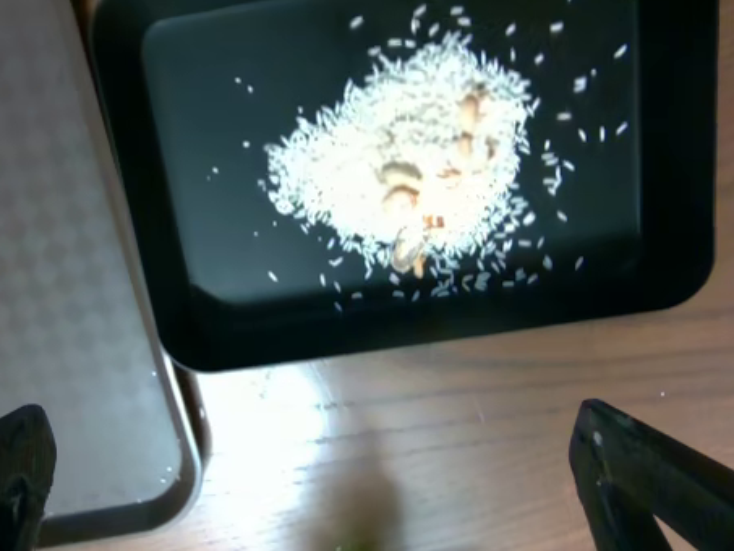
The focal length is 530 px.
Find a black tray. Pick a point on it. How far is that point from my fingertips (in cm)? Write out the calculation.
Where the fingertips would meet: at (300, 450), depth: about 9.5 cm
Black tray: at (193, 245), depth: about 29.3 cm
Ahead = object depth - fingertip depth = 29.3 - 9.5 = 19.8 cm
Right of the fingertips: about -6.0 cm
Down from the fingertips: about -4.1 cm
Total distance = sqrt(ahead^2 + right^2 + down^2) = sqrt(19.8^2 + (-6.0)^2 + (-4.1)^2) = 21.1 cm
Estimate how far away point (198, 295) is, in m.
0.30
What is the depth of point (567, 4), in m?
0.26
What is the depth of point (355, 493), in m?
0.33
